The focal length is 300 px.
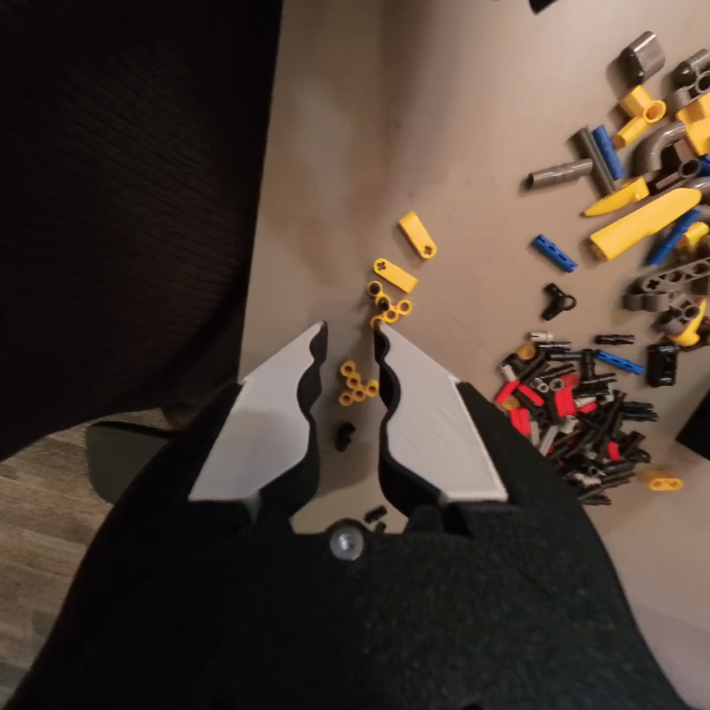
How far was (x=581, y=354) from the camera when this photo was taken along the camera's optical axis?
0.510 ft

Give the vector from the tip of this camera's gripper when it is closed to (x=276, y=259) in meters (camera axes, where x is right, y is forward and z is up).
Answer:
(-0.042, 0.007, 0.037)

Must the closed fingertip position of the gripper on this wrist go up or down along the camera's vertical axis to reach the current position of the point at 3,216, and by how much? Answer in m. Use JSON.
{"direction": "up", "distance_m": 0.031}

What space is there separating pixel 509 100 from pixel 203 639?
0.646ft

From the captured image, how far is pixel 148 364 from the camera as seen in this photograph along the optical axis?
0.573 ft

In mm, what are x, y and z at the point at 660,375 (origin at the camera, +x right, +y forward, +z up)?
(154, 150, -10)

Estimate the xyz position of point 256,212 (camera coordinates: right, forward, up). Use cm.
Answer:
(-5.5, 16.5, 7.9)

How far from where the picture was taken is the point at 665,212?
12.9 centimetres

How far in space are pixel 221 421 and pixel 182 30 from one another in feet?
0.512

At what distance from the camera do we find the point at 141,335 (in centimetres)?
15.7

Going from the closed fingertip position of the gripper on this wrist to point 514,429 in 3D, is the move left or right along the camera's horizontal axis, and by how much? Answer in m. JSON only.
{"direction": "right", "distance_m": 0.043}

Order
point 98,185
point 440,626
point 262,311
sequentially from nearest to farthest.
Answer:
point 440,626 < point 98,185 < point 262,311

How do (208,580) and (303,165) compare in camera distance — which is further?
(303,165)

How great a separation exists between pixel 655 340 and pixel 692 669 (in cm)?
25.4

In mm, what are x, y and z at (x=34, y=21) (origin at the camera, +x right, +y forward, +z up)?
(-94, 87, 98)

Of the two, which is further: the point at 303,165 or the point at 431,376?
the point at 303,165

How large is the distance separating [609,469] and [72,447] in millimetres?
1568

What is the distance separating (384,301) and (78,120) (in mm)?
135

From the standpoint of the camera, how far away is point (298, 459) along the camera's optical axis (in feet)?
0.232

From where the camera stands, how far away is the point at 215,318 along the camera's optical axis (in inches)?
7.26

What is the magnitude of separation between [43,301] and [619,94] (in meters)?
0.249

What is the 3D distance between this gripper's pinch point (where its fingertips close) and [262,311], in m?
0.056

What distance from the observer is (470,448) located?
0.074 meters

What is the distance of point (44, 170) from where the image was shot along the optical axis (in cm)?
10.1

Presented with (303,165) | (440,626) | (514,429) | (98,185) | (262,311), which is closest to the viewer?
(440,626)

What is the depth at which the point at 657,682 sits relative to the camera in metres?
0.041

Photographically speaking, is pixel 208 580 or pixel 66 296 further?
pixel 66 296
